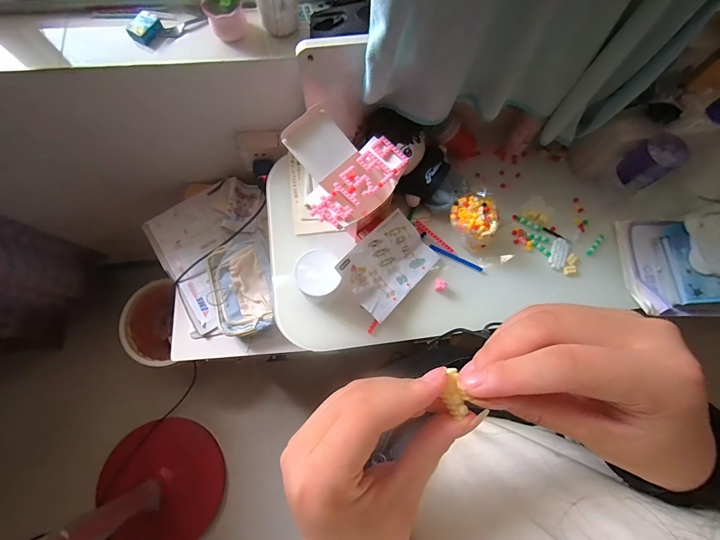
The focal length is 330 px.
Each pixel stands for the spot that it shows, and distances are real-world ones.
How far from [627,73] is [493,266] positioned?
1.116 feet

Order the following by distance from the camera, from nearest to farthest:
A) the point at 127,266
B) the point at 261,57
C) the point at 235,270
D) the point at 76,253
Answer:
the point at 261,57, the point at 235,270, the point at 76,253, the point at 127,266

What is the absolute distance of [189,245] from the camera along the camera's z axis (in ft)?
2.576

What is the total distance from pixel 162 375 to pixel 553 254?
1487 millimetres

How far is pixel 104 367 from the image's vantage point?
50.34 inches

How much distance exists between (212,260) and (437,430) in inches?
26.83

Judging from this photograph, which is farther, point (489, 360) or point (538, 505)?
point (538, 505)

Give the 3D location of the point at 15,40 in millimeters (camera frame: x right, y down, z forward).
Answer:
(-596, -396, 571)

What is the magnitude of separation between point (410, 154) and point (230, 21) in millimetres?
342

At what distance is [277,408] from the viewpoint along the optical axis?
122.3 cm

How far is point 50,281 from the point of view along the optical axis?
1.019 metres

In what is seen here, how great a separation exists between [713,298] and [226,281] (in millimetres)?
909

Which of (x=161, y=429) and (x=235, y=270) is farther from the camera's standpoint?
(x=161, y=429)

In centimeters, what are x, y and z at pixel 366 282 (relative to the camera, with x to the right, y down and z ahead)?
(1.0, 2.1, 54.2)

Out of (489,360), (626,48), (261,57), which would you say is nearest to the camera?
(489,360)

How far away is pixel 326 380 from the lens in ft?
4.011

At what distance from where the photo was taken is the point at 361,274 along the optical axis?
0.540 metres

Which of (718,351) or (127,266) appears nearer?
(127,266)

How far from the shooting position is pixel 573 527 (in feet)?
0.589

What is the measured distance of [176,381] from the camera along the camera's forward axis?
1402mm

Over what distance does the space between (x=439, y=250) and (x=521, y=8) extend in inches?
14.22

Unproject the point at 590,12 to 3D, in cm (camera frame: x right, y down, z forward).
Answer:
(29.7, -33.2, 42.6)

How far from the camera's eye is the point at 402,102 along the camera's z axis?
1.758 ft
